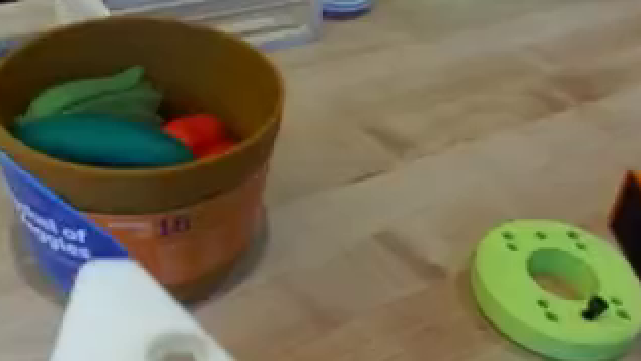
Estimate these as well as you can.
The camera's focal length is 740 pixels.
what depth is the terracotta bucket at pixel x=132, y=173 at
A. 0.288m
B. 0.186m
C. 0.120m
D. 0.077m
A
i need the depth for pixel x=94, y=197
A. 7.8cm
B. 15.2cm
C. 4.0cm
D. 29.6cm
D
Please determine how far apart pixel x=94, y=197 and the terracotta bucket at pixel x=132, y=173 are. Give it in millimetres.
22mm
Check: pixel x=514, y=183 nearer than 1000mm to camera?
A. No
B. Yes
B
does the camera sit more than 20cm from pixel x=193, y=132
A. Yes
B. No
A
